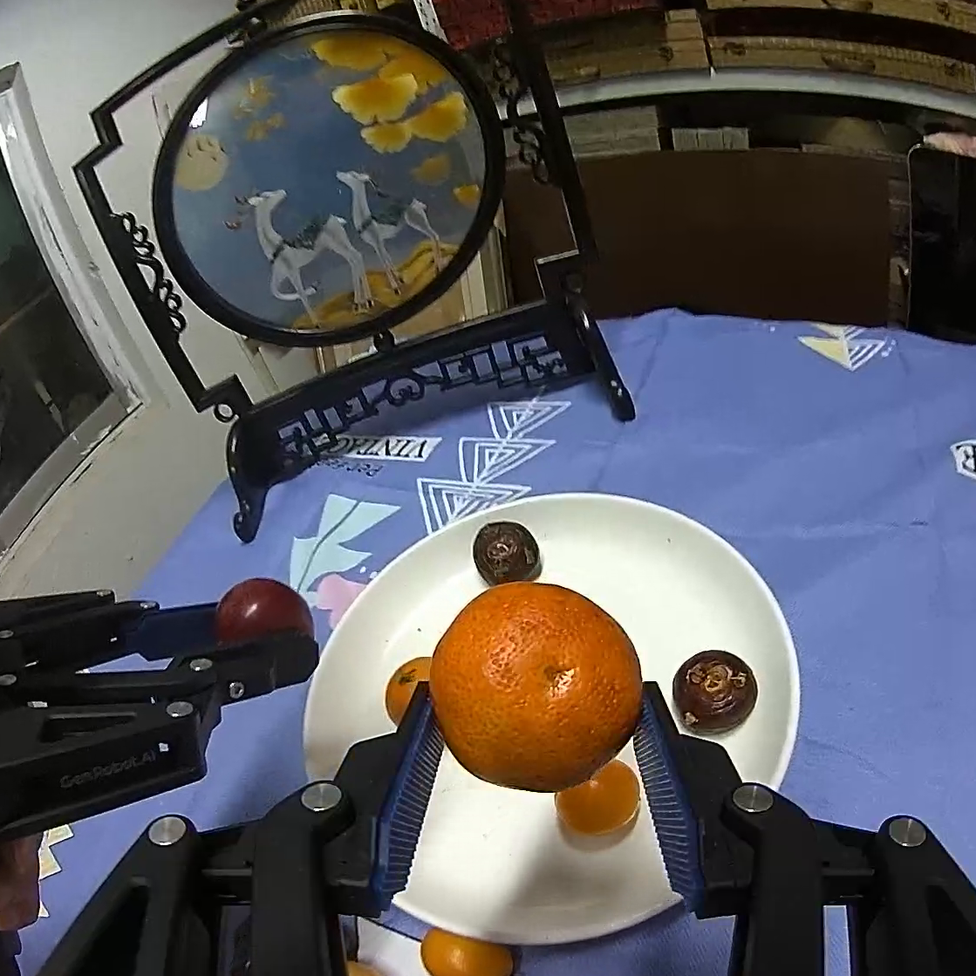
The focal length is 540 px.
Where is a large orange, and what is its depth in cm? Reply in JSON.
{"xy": [534, 672], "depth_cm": 10.0}
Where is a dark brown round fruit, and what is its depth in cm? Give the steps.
Location: (504, 546)
Endpoints: (474, 556), (538, 547)
Apparent size = √((538 − 474)² + (556 − 547)²) = 65 px
Physical size ≈ 3.9 cm
Depth = focal length × physical size ÷ apparent size = 540 × 3.9 ÷ 65 = 32.4 cm
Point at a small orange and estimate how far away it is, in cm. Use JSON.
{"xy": [597, 806], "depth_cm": 20.4}
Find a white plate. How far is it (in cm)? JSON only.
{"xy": [494, 869], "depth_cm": 22.0}
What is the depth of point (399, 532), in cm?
41.0
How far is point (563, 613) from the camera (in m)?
0.108
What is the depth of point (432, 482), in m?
0.445
